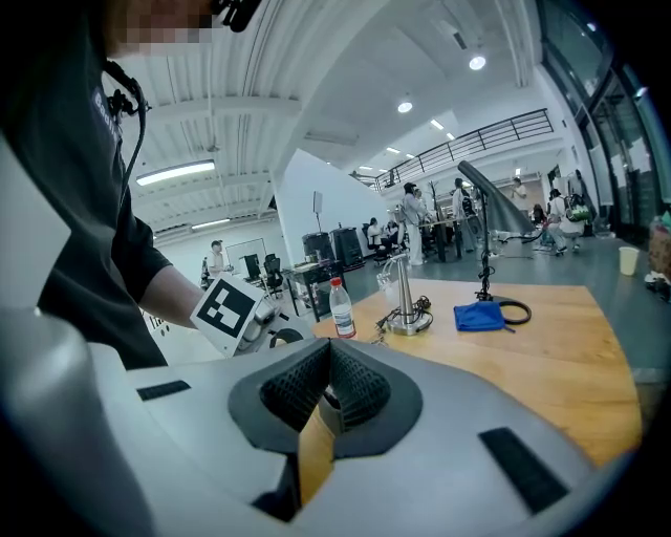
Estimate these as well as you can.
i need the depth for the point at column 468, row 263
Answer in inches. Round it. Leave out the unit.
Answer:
87
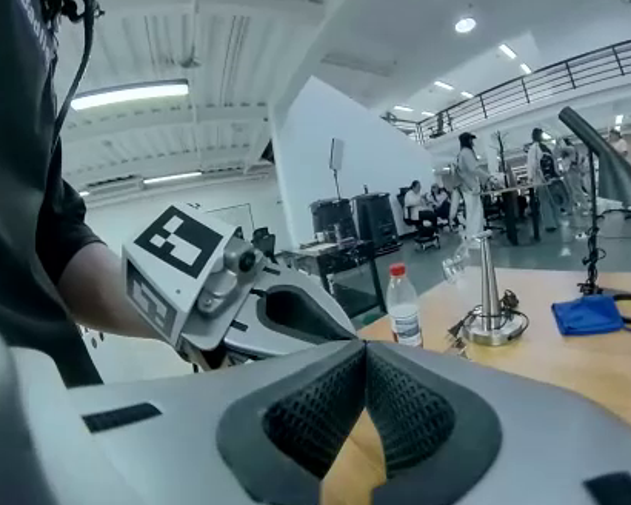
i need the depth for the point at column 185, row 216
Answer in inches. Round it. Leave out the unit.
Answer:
7
